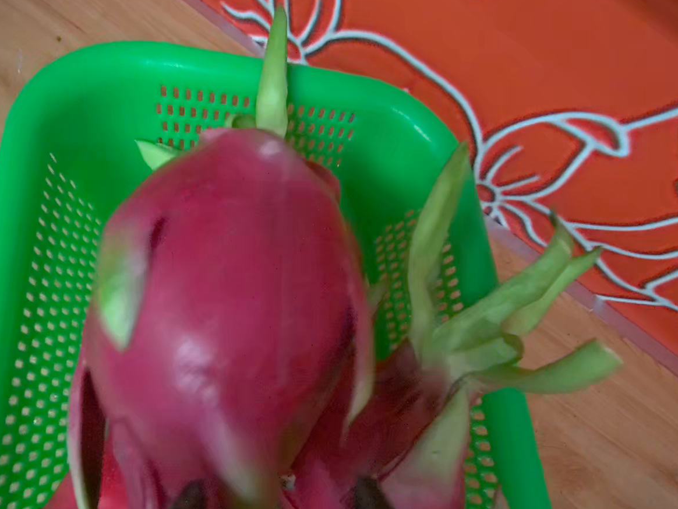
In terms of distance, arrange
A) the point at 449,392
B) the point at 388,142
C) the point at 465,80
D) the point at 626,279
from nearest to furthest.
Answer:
1. the point at 449,392
2. the point at 388,142
3. the point at 465,80
4. the point at 626,279

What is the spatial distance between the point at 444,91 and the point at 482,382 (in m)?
0.274

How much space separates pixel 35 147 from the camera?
0.591 feet

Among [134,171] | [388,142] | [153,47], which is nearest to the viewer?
[153,47]

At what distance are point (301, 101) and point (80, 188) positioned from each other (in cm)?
14.7

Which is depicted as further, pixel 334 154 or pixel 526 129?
pixel 526 129

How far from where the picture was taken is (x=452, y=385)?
0.570 ft

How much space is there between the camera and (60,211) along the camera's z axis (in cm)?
19.5

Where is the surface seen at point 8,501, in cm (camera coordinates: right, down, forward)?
(-13.6, 9.5, 13.7)

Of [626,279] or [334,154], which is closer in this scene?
[334,154]

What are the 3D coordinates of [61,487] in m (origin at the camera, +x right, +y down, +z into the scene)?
(-0.112, 0.088, 0.138)

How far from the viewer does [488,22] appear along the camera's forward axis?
0.324 metres

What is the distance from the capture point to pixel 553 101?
1.128ft

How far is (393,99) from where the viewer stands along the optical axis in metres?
0.285

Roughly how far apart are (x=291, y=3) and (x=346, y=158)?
0.169m

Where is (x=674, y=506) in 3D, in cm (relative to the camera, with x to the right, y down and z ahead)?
(27.3, 19.7, 36.0)

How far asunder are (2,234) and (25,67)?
21.2cm

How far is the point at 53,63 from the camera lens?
196 millimetres

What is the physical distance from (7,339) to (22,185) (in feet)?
0.226

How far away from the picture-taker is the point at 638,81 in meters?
0.313

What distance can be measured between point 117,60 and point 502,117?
1.003 feet

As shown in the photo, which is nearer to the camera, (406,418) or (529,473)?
(406,418)

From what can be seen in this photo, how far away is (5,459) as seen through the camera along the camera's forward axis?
0.143 m
